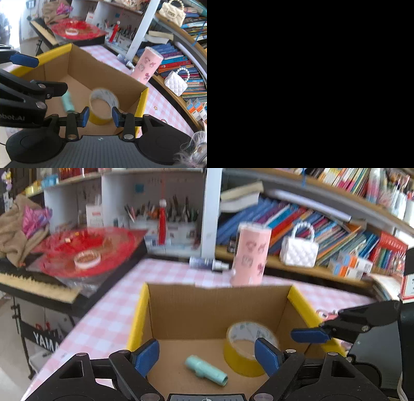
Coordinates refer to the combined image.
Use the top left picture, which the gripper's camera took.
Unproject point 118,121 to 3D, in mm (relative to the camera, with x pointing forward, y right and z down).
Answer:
(88, 18, 35)

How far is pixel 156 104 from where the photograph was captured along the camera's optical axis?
35.7cm

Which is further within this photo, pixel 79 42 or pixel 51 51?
pixel 79 42

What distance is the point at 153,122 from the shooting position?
0.073 m

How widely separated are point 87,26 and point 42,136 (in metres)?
0.715

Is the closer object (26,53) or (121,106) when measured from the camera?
(121,106)

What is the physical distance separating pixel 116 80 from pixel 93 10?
1022 mm

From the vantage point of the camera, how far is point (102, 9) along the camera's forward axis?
580mm

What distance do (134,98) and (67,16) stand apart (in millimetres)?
984

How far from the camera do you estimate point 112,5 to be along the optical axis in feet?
1.940

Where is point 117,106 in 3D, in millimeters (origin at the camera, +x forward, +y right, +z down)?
(243, 45, 53)

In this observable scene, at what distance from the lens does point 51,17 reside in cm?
63.9

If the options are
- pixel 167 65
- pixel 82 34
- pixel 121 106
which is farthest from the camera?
pixel 82 34

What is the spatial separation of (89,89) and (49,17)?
832mm

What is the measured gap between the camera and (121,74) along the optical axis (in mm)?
223

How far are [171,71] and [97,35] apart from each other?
1.509 feet

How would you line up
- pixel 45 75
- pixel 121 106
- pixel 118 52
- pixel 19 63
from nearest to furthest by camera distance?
pixel 19 63, pixel 45 75, pixel 121 106, pixel 118 52

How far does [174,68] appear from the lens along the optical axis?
38.1 centimetres

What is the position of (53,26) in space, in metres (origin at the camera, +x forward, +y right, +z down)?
(0.493, -0.305, -0.390)

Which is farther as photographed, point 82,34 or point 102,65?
point 82,34

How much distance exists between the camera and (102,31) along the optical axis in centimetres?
56.6

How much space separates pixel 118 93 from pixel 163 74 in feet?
1.241

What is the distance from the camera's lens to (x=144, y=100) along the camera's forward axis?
172mm
